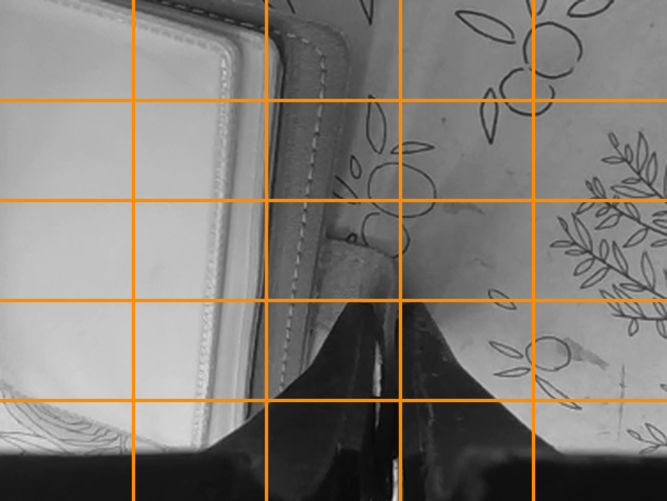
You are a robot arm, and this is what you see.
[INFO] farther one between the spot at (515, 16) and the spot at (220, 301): the spot at (220, 301)
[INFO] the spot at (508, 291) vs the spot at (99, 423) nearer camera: the spot at (508, 291)
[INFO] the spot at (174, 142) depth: 13 centimetres
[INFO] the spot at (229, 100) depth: 12 centimetres
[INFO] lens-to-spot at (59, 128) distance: 14 centimetres
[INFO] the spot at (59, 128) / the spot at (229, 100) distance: 3 centimetres
